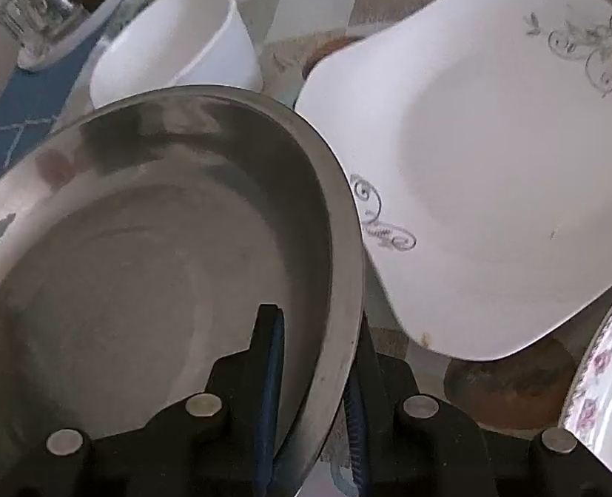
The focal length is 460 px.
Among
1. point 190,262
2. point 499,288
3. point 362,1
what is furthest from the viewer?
point 362,1

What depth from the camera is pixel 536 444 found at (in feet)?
0.231

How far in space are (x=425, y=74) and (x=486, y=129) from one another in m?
0.047

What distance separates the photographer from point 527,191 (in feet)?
0.570

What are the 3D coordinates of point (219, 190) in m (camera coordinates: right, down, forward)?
(-0.036, -0.024, 0.184)

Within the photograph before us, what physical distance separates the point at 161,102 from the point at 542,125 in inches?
6.82

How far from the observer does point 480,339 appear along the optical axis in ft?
0.464

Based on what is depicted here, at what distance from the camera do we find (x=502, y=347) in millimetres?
136

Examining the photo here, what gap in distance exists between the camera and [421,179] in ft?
0.651

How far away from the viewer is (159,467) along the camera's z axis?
0.215 ft

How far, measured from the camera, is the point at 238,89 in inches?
6.61

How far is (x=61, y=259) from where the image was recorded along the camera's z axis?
20.3 cm

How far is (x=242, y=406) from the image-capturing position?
86 millimetres

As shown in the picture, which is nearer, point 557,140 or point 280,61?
point 557,140

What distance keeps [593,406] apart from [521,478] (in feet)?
0.266

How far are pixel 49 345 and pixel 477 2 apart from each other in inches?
10.70

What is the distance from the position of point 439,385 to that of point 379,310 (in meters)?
0.042

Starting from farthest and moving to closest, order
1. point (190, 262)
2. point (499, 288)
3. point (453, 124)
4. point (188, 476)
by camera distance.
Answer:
point (453, 124)
point (190, 262)
point (499, 288)
point (188, 476)

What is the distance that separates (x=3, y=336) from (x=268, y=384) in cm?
17.6

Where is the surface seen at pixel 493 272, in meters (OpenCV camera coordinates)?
(0.072, 0.010, 0.165)

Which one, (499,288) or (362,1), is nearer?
(499,288)

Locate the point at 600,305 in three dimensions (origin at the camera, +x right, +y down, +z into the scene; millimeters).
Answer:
(113, 25, 148)

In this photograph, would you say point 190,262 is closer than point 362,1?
Yes
